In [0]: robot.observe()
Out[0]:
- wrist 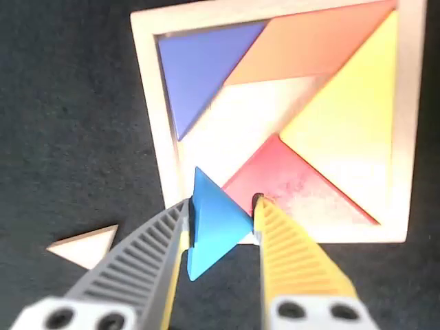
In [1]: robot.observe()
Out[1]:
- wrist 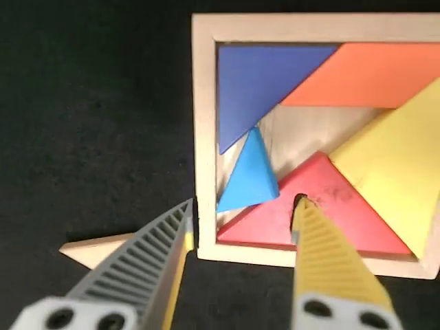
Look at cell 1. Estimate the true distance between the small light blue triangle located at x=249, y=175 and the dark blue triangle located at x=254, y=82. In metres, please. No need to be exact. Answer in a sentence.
It's about 0.04 m.
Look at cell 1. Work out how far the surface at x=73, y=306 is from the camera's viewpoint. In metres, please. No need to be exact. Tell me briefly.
0.07 m or so.
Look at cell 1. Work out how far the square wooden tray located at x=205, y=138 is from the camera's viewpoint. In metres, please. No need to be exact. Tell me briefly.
0.15 m from the camera.
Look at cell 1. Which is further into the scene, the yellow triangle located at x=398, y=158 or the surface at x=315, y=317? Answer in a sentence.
The yellow triangle located at x=398, y=158, it's more distant.
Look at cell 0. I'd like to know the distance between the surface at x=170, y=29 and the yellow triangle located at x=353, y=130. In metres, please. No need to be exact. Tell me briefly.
Straight line: 0.10 m.
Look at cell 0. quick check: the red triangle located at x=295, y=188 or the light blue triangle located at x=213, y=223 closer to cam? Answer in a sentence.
The light blue triangle is closer to the camera.
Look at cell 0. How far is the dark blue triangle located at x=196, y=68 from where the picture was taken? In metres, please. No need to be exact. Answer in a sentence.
It's 0.15 m away.
